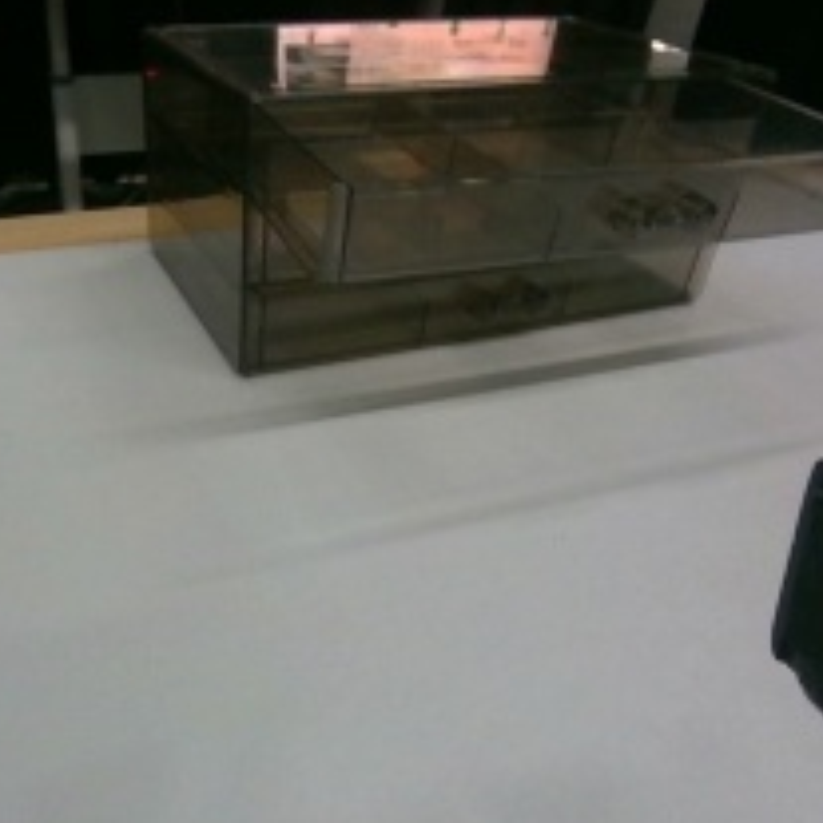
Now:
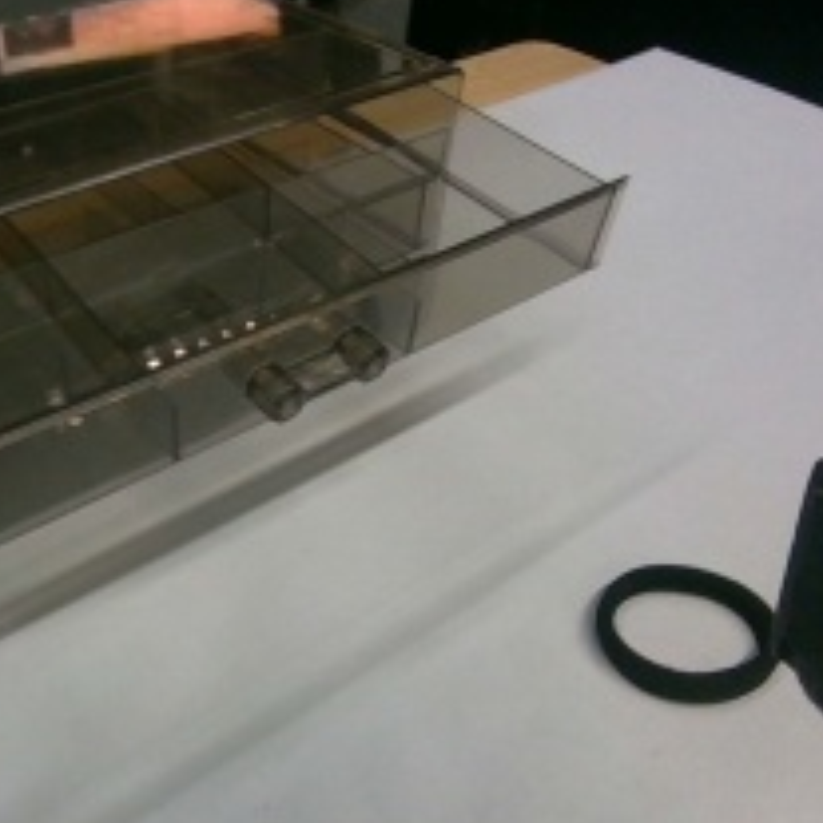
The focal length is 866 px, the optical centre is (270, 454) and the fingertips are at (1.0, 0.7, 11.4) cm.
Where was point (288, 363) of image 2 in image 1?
[641, 201]
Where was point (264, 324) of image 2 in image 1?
[632, 165]
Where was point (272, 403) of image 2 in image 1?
[627, 223]
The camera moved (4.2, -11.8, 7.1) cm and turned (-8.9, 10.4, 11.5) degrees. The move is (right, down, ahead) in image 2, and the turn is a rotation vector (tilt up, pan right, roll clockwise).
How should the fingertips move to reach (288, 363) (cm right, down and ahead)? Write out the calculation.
In image 1: (641, 201)
Lens distortion: small
Corrected for the turn = (641, 201) rotated by (8.9, -10.4, -11.5) degrees = (414, 10)
Disparity in y = 10 − 363 = -353 px
Pixels from centre = 10 − 454 = -444 px
Depth = (focal length × move down − pixels from centre × move ahead) ÷ disparity = (866 × (-11.8) − (-444) × 7.1) ÷ (-353) = (-10218.8 − (-3152.4)) ÷ (-353) = -7066.4 ÷ (-353) = 20.0 cm
Right of the camera = (x − centre x) × depth ÷ focal length = (288 − 270) × 20.0 ÷ 866 = 0.4 cm
Down from the camera = (y − centre y) × depth ÷ focal length = (363 − 454) × 20.0 ÷ 866 = -2.1 cm
From the fingertips = (right, down, depth) − fingertips = (0.4, -2.1, 20.0) − (1.0, 0.7, 11.4) = (-0.6, -2.8, 8.6) cm
Would closing now pinch that exact spot? no
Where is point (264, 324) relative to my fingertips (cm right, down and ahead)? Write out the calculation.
In image 1: (632, 165)
Lens distortion: small
Corrected for the turn = (632, 165) rotated by (8.9, -10.4, -11.5) degrees = (400, -27)
Disparity in y = -27 − 324 = -351 px
Pixels from centre = -27 − 454 = -481 px
Depth = (focal length × move down − pixels from centre × move ahead) ÷ disparity = (866 × (-11.8) − (-481) × 7.1) ÷ (-351) = (-10218.8 − (-3415.1)) ÷ (-351) = -6803.7 ÷ (-351) = 19.4 cm
Right of the camera = (x − centre x) × depth ÷ focal length = (264 − 270) × 19.4 ÷ 866 = -0.1 cm
Down from the camera = (y − centre y) × depth ÷ focal length = (324 − 454) × 19.4 ÷ 866 = -2.9 cm
From the fingertips = (right, down, depth) − fingertips = (-0.1, -2.9, 19.4) − (1.0, 0.7, 11.4) = (-1.1, -3.6, 8.0) cm
Would closing now pinch that exact spot? no
